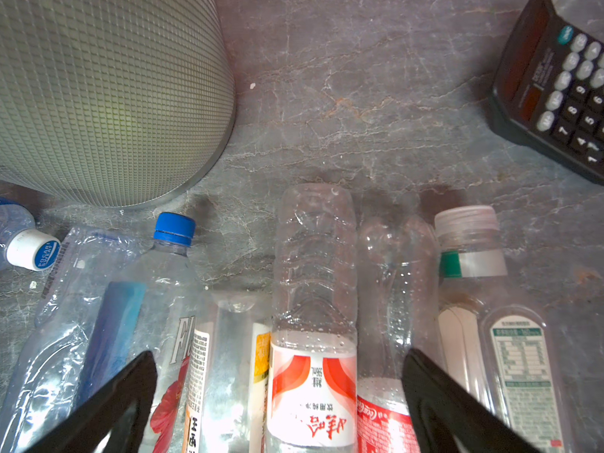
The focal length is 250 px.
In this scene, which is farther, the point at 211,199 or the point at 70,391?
the point at 211,199

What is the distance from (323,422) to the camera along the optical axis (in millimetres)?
157

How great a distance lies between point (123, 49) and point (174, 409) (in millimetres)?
214

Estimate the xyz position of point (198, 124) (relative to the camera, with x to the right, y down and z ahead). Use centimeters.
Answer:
(-8.6, -7.9, 20.0)

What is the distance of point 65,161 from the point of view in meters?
0.146

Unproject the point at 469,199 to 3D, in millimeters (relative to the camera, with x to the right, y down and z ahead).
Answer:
(155, -24, 255)

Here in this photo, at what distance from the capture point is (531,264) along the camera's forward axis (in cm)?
24.6

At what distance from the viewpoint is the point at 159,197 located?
23.4cm

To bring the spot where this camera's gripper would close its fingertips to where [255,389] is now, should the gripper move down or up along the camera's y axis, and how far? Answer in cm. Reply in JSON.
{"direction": "down", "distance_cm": 4.8}

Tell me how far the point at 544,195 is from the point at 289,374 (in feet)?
0.897

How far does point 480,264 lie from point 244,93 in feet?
0.848

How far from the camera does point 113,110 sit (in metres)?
0.134

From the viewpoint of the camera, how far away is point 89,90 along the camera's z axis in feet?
0.390

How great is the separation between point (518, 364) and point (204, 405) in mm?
199

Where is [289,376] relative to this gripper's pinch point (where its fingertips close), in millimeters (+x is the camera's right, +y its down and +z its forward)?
(1, 39, 66)

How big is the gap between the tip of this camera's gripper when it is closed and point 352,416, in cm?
10.0

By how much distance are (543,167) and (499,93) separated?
8.6 centimetres

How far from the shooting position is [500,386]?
17.1 centimetres

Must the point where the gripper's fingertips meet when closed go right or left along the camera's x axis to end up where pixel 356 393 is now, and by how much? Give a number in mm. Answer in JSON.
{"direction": "right", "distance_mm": 46}

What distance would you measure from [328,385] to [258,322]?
6.1 cm

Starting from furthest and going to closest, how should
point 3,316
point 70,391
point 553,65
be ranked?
point 553,65 > point 3,316 > point 70,391

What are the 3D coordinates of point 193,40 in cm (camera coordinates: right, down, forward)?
(-7.2, -11.4, 15.9)

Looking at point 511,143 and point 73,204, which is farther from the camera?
point 511,143

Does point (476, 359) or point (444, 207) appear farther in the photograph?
point (444, 207)

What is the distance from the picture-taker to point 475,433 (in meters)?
0.066

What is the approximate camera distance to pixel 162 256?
19.4 centimetres

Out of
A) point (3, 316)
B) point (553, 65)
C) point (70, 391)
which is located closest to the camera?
point (70, 391)
